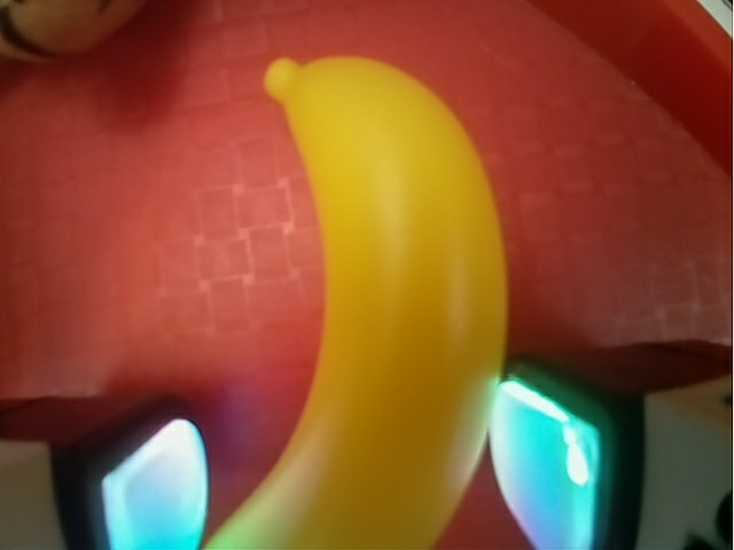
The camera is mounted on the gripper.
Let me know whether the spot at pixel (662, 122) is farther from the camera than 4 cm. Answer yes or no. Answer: yes
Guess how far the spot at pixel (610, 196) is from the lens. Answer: Roughly 7.3 cm from the viewpoint.
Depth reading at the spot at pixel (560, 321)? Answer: I'd estimate 7.3 cm.
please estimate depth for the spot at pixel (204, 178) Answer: It's roughly 7.5 cm from the lens.
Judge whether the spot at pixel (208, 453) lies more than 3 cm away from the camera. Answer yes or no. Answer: yes
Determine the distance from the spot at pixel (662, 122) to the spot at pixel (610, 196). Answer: Around 2.1 cm.
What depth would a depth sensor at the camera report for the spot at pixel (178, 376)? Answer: 7.4 cm, roughly.
